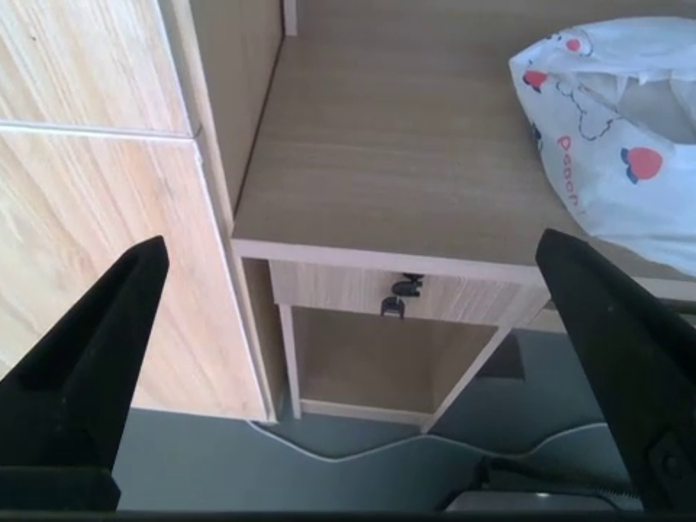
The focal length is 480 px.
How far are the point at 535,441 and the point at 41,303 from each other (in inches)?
37.36

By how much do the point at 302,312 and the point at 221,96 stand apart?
36.3 centimetres

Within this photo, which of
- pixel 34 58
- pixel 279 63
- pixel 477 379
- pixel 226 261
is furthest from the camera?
pixel 477 379

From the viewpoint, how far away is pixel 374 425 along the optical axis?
3.346 feet

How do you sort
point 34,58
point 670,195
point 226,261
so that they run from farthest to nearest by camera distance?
point 226,261, point 670,195, point 34,58

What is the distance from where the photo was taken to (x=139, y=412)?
100.0 centimetres

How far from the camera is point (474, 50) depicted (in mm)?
607

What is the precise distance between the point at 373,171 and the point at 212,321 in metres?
0.264

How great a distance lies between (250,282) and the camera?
513 mm

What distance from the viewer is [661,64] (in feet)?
1.699

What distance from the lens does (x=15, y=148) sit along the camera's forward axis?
0.349 metres

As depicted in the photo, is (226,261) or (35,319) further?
(35,319)

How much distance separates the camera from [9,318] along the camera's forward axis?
1.995ft

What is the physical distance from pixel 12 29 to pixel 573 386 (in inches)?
45.48

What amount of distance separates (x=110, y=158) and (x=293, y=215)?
16.1cm

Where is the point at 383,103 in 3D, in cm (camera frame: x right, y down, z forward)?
(3.6, -17.0, 53.8)

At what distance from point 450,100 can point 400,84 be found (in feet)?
0.190

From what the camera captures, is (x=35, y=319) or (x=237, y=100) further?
(x=35, y=319)

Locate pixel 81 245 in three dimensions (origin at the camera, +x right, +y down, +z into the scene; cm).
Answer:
(-26.2, -1.5, 45.4)

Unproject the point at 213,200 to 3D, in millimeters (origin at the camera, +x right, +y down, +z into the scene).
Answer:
(-112, -49, 395)

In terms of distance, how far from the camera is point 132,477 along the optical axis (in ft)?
3.046

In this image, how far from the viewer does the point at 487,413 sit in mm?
1053
